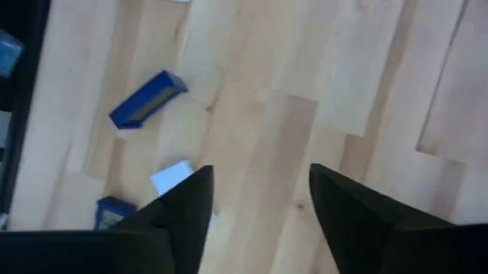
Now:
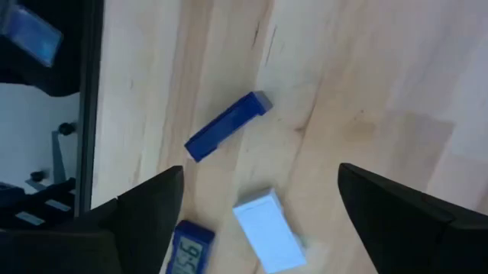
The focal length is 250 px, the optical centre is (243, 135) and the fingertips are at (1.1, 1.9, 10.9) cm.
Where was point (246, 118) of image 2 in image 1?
[163, 98]
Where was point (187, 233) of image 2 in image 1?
[110, 206]
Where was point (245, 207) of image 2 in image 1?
[162, 175]
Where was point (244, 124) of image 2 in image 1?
[164, 106]
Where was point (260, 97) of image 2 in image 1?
[176, 80]
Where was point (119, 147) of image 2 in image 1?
[52, 131]
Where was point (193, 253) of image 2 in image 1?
[113, 224]
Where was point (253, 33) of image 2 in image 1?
[173, 34]
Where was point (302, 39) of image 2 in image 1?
[210, 39]
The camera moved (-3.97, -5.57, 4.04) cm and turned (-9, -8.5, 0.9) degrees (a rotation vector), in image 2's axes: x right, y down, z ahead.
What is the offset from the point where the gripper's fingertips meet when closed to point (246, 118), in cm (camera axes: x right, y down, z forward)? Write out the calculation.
Same point in image 1: (163, 98)
Lens distortion: small
Without the rotation = (163, 98) rotated by (9, 8.5, -0.9) degrees = (199, 60)
Parallax in y = 60 − 118 = -58 px
Pixels from centre = 60 − 135 = -75 px
Depth = (focal length × move down − pixels from centre × move ahead) / parallax = (250 × (-5.57) − (-75) × 4.04) / (-58) = (-1392.5 − (-303)) / (-58) = -1089.5 / (-58) = 18.8 cm
Right of the camera = (x − centre x) × depth / focal length = (246 − 243) × 18.8 / 250 = 0.2 cm
Down from the camera = (y − centre y) × depth / focal length = (118 − 135) × 18.8 / 250 = -1.3 cm
From the fingertips = (right, down, depth) − fingertips = (0.2, -1.3, 18.8) − (1.1, 1.9, 10.9) = (-0.9, -3.2, 7.9) cm
Between the fingers? no
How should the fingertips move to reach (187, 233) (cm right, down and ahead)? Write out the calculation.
Same point in image 1: (110, 206)
Lens distortion: small
Without the rotation = (110, 206) rotated by (9, 8.5, -0.9) degrees = (158, 164)
Parallax in y = 164 − 233 = -69 px
Pixels from centre = 164 − 135 = 29 px
Depth = (focal length × move down − pixels from centre × move ahead) / parallax = (250 × (-5.57) − 29 × 4.04) / (-69) = (-1392.5 − 117.16) / (-69) = -1509.66 / (-69) = 21.9 cm
Right of the camera = (x − centre x) × depth / focal length = (187 − 243) × 21.9 / 250 = -4.9 cm
Down from the camera = (y − centre y) × depth / focal length = (233 − 135) × 21.9 / 250 = 8.6 cm
From the fingertips = (right, down, depth) − fingertips = (-4.9, 8.6, 21.9) − (1.1, 1.9, 10.9) = (-6.0, 6.7, 11.0) cm
Between the fingers? no
